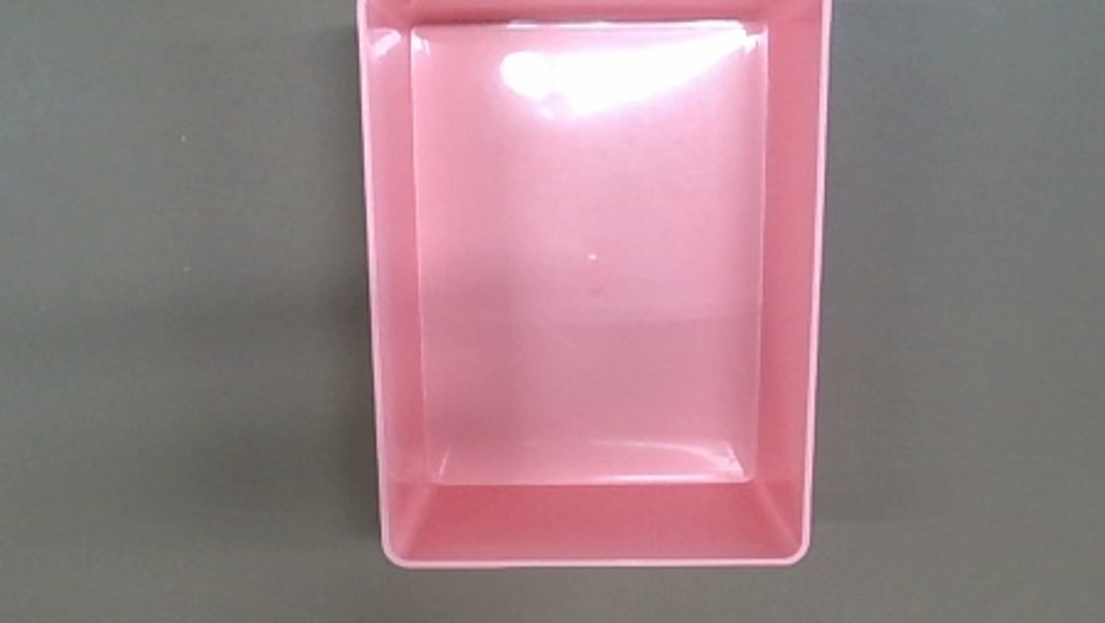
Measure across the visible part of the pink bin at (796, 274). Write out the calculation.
Actual size: about 24.5 cm
Edges: (370, 273), (820, 269)
Size in pixels = sqrt((820 - 370)^2 + (273 - 269)^2) = 450 px
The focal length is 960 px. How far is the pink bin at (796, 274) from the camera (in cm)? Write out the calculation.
Depth = focal length * actual size / size in pixels = 960 * 24.5 / 450 = 52.3 cm
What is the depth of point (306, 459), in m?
0.63
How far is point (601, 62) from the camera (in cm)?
58.1
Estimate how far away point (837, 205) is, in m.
0.59
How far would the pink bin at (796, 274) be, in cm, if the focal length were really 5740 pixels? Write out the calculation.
Depth = focal length * actual size / size in pixels = 5740 * 24.5 / 450 = 312.5 cm
